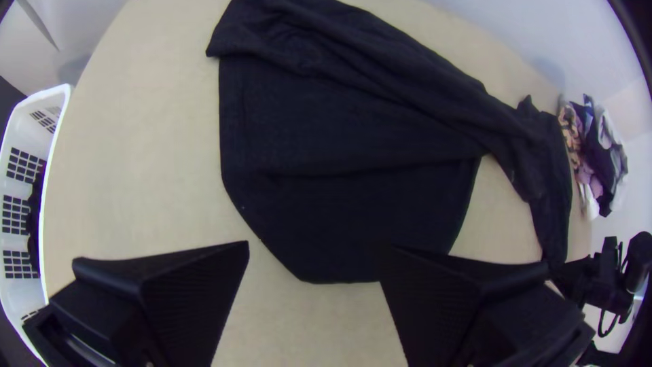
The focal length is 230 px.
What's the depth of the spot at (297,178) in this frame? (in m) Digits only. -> 0.204
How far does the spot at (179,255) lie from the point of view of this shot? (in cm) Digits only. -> 6.6
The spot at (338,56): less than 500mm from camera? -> yes
